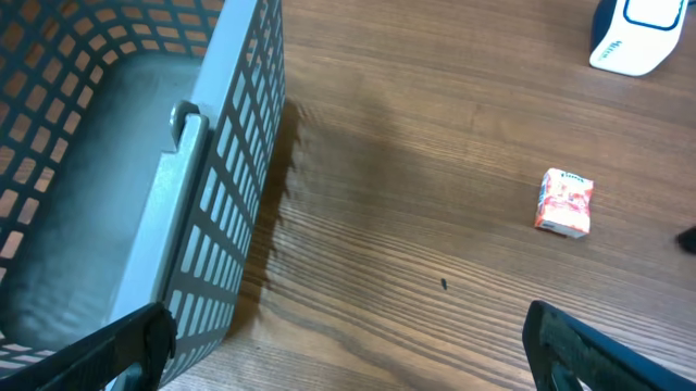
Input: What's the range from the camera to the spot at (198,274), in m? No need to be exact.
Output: Its depth is about 0.21 m.
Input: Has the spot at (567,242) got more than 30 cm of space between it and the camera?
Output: yes
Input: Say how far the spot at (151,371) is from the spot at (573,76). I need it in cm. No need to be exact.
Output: 62 cm
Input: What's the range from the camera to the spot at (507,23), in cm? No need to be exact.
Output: 55 cm.
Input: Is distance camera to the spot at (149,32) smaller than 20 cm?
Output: no
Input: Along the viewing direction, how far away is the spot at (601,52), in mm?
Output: Around 501 mm.
